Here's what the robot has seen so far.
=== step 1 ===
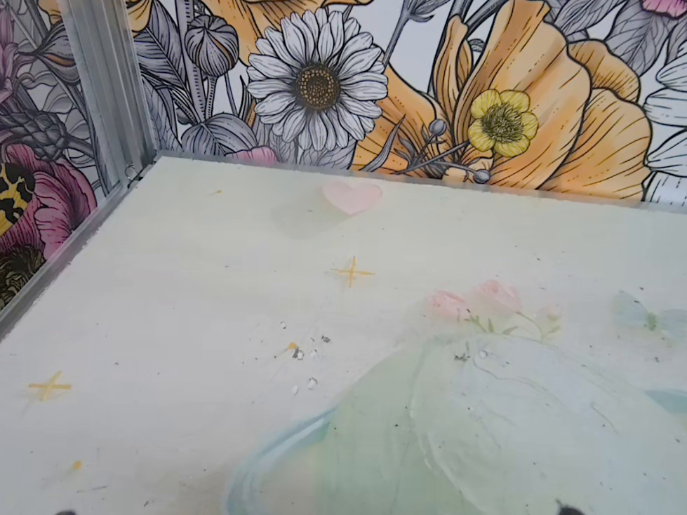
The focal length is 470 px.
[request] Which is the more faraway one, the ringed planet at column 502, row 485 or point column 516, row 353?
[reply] Point column 516, row 353
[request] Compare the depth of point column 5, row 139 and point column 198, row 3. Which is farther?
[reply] Point column 198, row 3
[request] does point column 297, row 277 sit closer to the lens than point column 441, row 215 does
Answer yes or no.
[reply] Yes
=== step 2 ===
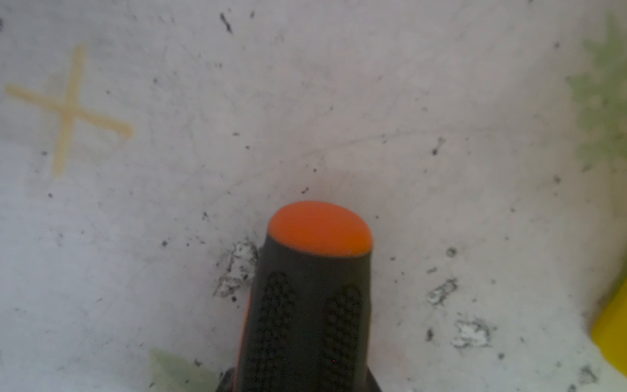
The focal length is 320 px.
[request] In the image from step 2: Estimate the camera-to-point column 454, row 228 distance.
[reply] 9.0 cm
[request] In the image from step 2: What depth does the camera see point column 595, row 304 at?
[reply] 9.5 cm
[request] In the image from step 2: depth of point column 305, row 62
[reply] 8.2 cm
